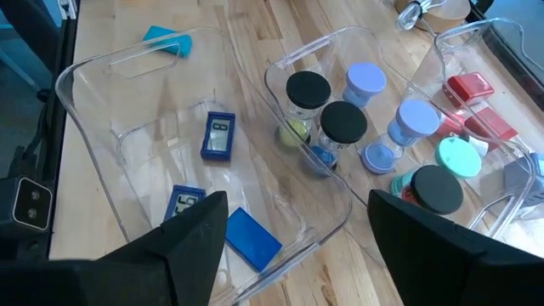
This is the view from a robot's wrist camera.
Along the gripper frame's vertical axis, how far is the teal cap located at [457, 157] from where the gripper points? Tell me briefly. The gripper should go 4.1 centimetres down.
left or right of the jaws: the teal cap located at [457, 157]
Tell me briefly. That's right.
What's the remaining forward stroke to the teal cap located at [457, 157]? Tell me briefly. Approximately 15.2 centimetres.
